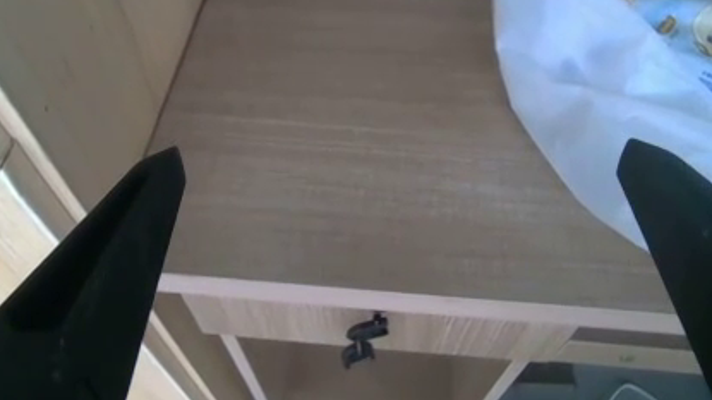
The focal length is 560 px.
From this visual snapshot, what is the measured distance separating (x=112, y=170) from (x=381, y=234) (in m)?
0.180

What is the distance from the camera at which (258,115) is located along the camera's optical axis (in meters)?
0.429

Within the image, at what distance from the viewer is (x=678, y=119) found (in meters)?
0.309

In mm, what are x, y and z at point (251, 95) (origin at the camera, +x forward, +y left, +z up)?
(439, 79, 81)

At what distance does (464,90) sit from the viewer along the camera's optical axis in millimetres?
446

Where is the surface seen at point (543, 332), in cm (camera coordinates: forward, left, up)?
(41.9, -14.0, -9.8)

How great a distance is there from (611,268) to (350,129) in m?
0.201

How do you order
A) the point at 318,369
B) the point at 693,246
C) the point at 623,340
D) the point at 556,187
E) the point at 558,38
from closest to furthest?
the point at 693,246
the point at 558,38
the point at 556,187
the point at 623,340
the point at 318,369

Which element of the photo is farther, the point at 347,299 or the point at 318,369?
the point at 318,369

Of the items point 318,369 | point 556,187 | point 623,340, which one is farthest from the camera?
point 318,369

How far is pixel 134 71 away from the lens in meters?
0.381

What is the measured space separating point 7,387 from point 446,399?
87.8cm

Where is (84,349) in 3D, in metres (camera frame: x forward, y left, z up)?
(0.087, 0.041, -0.023)

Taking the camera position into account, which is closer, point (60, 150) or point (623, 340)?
point (60, 150)

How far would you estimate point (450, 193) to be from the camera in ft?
1.286

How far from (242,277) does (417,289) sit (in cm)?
11.0

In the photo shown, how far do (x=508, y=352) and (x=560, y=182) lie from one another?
15.4 cm

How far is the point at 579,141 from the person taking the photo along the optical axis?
35.6cm

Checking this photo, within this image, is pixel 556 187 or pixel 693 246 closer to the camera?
pixel 693 246

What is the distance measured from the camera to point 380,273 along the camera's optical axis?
1.175ft

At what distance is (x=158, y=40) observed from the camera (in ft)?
1.361

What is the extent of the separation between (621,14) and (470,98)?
0.139m

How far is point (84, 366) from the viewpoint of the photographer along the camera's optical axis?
0.286 ft
